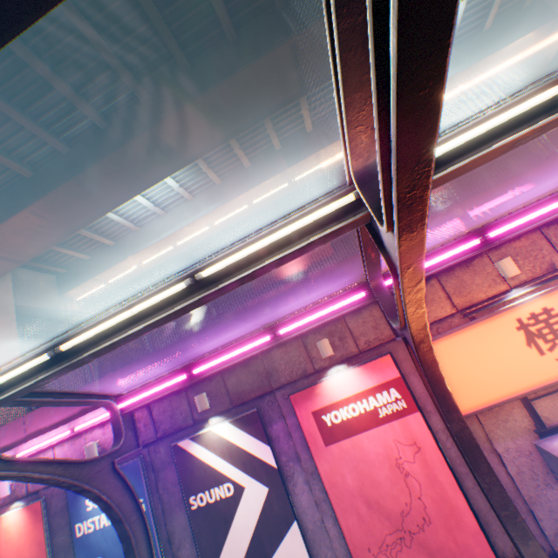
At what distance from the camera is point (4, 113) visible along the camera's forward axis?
8820 mm

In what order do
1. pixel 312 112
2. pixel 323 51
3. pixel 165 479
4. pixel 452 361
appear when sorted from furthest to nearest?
pixel 312 112
pixel 323 51
pixel 165 479
pixel 452 361

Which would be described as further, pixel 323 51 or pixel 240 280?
pixel 323 51

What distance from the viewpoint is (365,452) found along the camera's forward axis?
6250 millimetres

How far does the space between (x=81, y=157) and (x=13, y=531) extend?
1191 centimetres

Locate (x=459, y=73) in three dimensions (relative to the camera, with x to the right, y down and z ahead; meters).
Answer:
(8.10, -9.24, 12.55)

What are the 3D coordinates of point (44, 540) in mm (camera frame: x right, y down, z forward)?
(-6659, 7400, 7906)

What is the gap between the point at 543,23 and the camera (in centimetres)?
1195

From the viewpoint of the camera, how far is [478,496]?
18.6 ft

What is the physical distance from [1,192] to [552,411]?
18.1m

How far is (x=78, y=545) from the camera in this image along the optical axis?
24.9 feet

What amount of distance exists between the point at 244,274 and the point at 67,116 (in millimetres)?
10445

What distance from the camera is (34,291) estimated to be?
14.8 meters

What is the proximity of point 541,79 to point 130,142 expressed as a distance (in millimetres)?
19557

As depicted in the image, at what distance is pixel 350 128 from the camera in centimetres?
252

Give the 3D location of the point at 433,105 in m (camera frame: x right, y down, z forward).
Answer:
(0.88, -0.99, 1.59)

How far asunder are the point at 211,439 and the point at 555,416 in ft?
25.0

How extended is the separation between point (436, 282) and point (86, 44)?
11715 mm

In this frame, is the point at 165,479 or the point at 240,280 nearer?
the point at 240,280

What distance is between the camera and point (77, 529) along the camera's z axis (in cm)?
770

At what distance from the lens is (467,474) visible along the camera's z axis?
228 inches

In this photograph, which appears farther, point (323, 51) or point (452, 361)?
point (323, 51)

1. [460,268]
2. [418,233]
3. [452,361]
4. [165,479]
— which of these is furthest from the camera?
[165,479]
